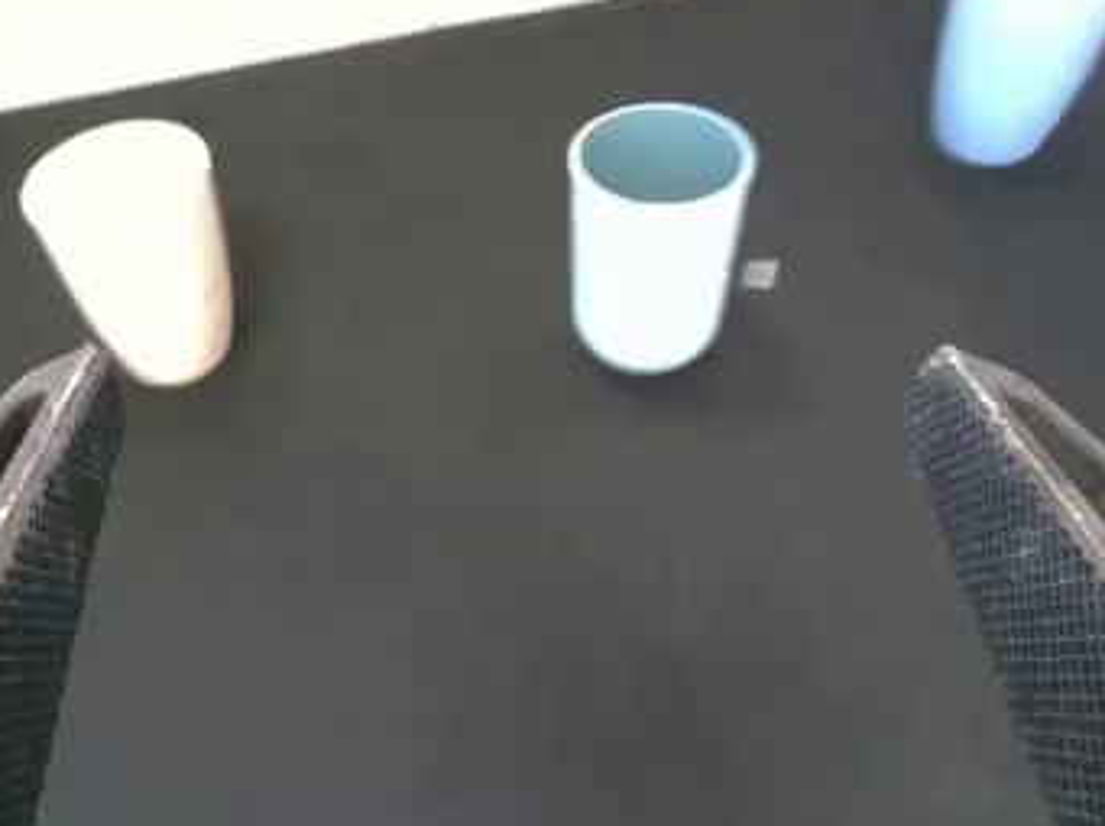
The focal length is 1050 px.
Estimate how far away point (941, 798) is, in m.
0.34
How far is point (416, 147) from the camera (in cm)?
61.3
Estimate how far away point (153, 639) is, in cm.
41.4
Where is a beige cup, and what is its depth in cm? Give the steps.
Location: (118, 195)
Endpoints: (106, 127), (150, 383)
Apparent span = √((150 − 106)² + (383 − 127)²) = 260 px
Physical span ≈ 11.7 cm
Depth = focal length × physical span / apparent span = 1050 × 11.7 / 260 = 47.2 cm
